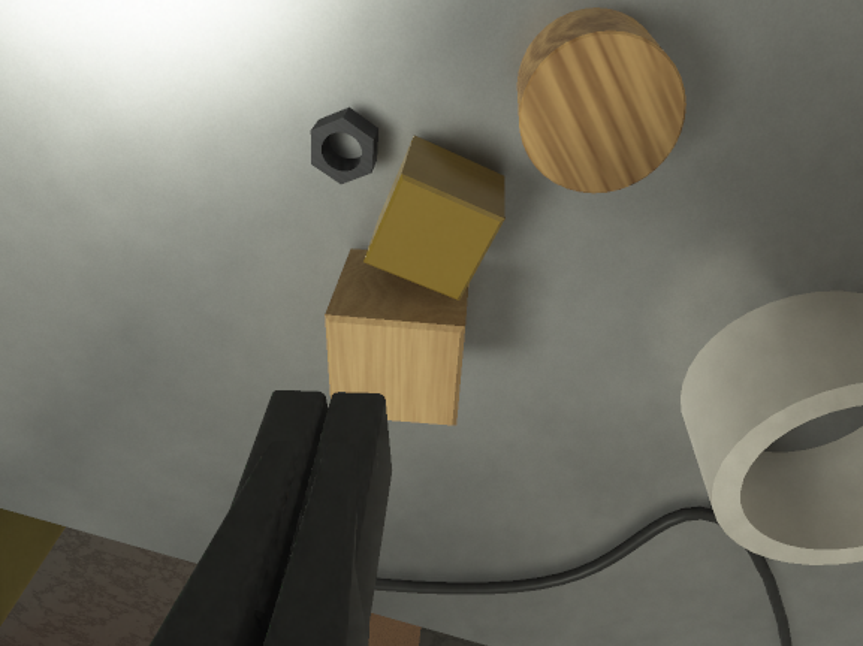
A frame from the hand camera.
[request] How far is the block at (395, 343) from the end effector fingertips? [mm] A rough figure will do.
[reply] Approx. 94 mm
[request] Identify whether the nut is left or right of the gripper in the image.
[reply] Left
[request] How far is it, along the gripper's heading, from the fingertips to the nut? [mm] A rough figure will do.
[reply] Approx. 120 mm
